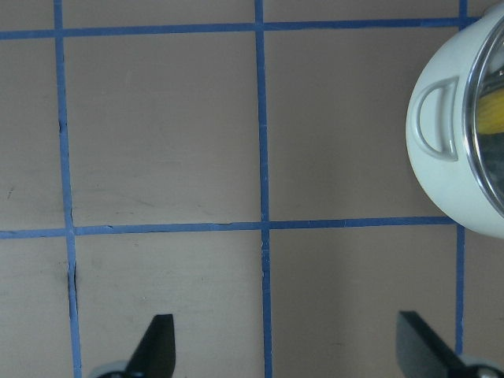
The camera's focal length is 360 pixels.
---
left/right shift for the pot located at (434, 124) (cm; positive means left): -15.5
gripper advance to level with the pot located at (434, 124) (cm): 18.6
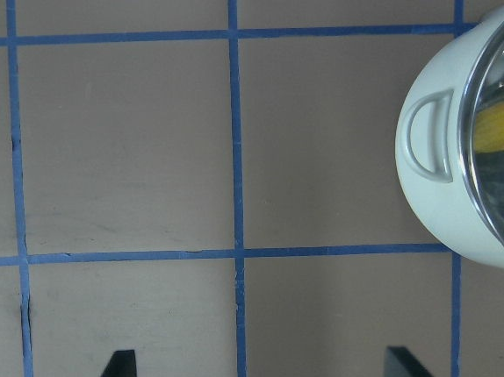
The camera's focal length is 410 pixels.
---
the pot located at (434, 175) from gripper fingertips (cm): 23.9
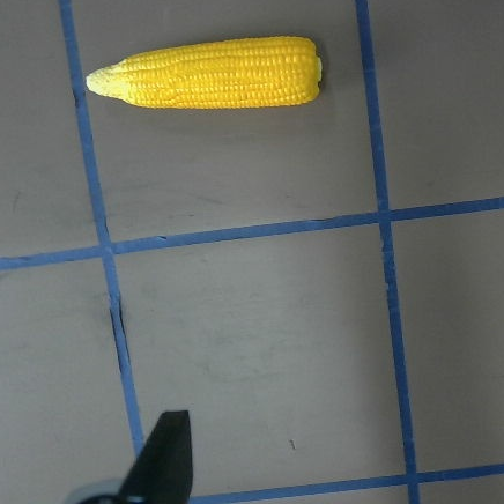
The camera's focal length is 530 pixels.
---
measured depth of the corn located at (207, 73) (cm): 39.8
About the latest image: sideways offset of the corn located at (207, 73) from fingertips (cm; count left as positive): 8.8
